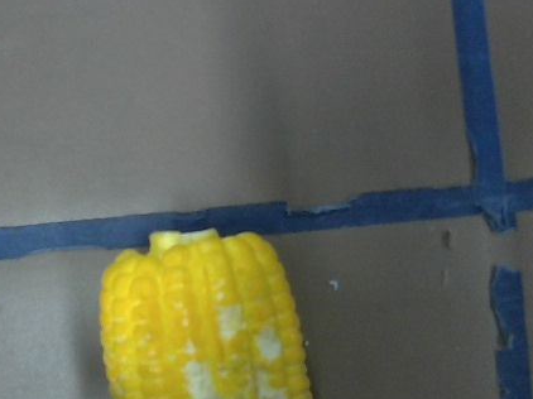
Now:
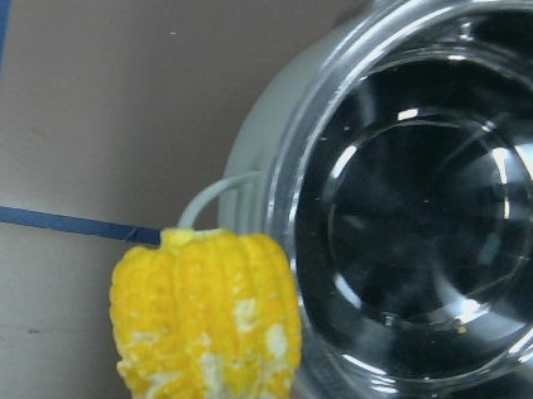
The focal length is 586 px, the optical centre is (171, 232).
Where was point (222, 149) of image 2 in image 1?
out of view
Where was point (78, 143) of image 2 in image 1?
out of view
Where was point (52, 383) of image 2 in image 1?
out of view
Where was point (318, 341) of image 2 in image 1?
out of view
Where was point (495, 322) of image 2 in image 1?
out of view
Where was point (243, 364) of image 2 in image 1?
moved
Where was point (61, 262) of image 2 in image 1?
out of view
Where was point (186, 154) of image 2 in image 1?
out of view
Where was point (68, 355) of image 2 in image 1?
out of view
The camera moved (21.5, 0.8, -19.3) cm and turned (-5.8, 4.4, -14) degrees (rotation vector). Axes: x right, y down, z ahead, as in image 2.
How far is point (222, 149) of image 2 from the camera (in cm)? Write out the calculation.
Match in image 1: out of view, so can't triangulate
Estimated depth ~ 38.2 cm
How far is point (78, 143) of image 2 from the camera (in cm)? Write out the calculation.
Match in image 1: out of view, so can't triangulate
Estimated depth ~ 37.8 cm
